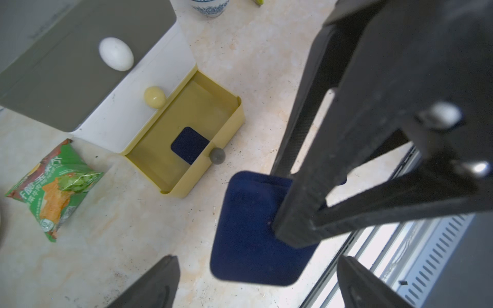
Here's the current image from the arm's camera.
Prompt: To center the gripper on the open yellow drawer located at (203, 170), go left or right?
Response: Left

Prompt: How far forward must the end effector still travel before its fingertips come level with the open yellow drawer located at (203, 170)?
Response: ~21.5 centimeters

